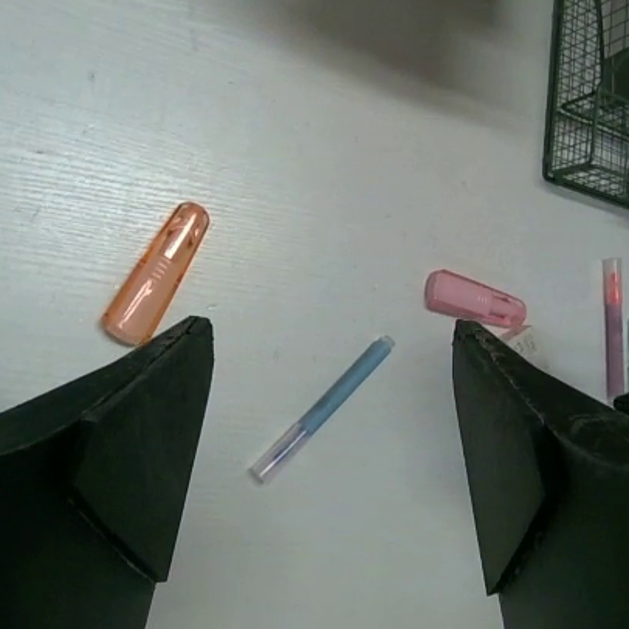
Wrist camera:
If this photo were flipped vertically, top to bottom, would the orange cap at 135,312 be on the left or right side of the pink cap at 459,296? Left.
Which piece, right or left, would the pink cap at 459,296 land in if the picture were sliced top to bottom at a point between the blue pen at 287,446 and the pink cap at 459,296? Right.
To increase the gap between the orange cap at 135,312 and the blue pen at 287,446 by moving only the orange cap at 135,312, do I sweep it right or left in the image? Left.
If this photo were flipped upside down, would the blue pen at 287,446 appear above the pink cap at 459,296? Yes.
